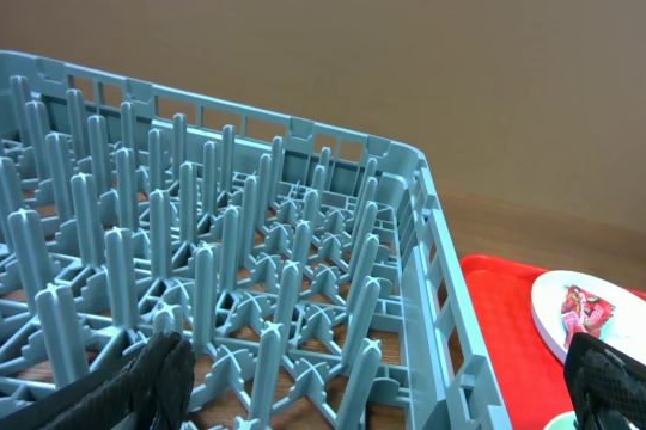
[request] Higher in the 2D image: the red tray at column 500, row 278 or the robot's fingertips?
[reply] the red tray at column 500, row 278
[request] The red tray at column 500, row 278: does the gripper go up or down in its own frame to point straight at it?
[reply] down
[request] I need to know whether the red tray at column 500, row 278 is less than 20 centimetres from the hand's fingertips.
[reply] no
